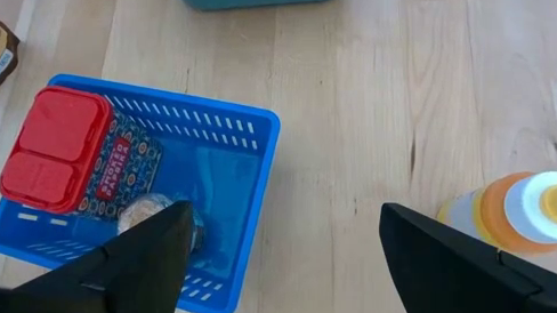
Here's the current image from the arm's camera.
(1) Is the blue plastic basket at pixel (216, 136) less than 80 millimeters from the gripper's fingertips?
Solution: No.
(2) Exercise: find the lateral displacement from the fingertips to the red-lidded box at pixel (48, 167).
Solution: 115 millimeters to the left.
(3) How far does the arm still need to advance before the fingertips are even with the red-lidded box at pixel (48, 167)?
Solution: 78 millimeters.
